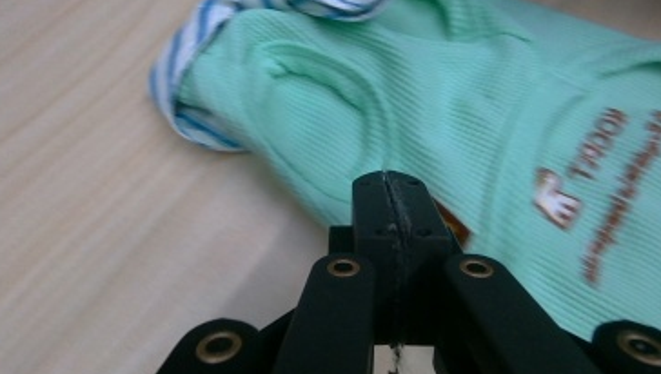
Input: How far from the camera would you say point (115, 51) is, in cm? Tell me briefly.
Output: Roughly 18.9 cm from the viewpoint.
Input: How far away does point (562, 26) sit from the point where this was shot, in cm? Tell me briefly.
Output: Its depth is about 19.2 cm.
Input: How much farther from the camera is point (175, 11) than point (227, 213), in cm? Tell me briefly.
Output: About 4.4 cm further away.
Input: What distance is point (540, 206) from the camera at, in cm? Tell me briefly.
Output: It's roughly 15.4 cm from the lens.
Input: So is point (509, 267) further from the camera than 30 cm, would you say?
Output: no
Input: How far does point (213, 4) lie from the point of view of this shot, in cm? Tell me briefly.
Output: Maybe 16.4 cm.
